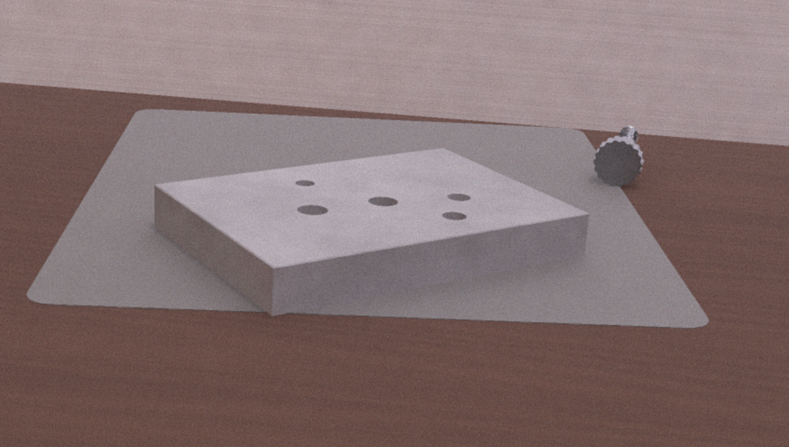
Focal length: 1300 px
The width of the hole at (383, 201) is 13mm.
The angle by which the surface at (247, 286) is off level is 90°.
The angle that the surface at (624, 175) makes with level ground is 90°.
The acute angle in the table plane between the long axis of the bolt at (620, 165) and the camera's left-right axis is 75°.
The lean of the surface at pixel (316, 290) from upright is 0°.
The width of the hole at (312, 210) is 13mm.
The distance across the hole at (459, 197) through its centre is 10mm.
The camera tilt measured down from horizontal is 19°.
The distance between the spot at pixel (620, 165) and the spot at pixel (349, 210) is 175mm.
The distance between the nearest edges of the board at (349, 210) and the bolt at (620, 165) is 72mm.
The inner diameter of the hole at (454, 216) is 10mm.
